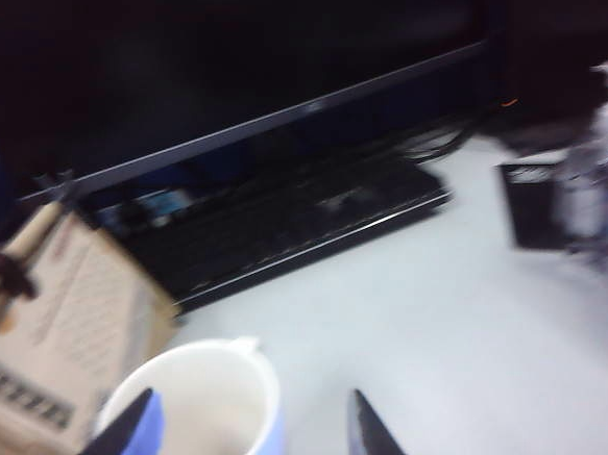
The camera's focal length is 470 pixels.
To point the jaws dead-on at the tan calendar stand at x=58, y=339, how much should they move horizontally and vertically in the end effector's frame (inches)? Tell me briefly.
Move 5.7 in left and 5.7 in down.
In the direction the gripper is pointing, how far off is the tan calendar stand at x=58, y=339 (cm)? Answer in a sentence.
Only counting the approach direction, the tan calendar stand at x=58, y=339 is forward of the fingertip plane by 15.9 cm.
